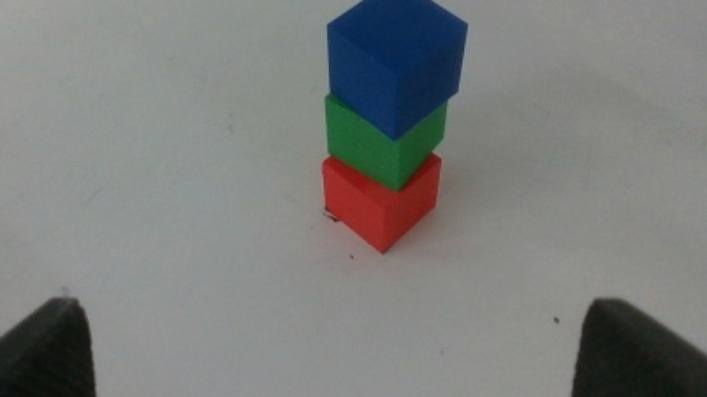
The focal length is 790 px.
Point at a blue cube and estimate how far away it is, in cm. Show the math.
Location: (398, 36)
Edge pixels: (343, 16), (450, 97)
Size in pixels = √((450 − 343)² + (97 − 16)²) = 134 px
Real size ≈ 6.9 cm
Distance = focal length × real size / size in pixels = 790 × 6.9 / 134 = 40.7 cm
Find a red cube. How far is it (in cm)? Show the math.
Location: (379, 211)
Edge pixels: (325, 205), (434, 201)
Size in pixels = √((434 − 325)² + (205 − 201)²) = 109 px
Real size ≈ 6.6 cm
Distance = focal length × real size / size in pixels = 790 × 6.6 / 109 = 47.8 cm
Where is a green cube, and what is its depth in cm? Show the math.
Location: (386, 158)
Edge pixels: (328, 140), (434, 147)
Size in pixels = √((434 − 328)² + (147 − 140)²) = 106 px
Real size ≈ 5.9 cm
Distance = focal length × real size / size in pixels = 790 × 5.9 / 106 = 44.0 cm
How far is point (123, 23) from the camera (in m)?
0.62
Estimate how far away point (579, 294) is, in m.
0.46
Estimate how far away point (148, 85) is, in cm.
57.8
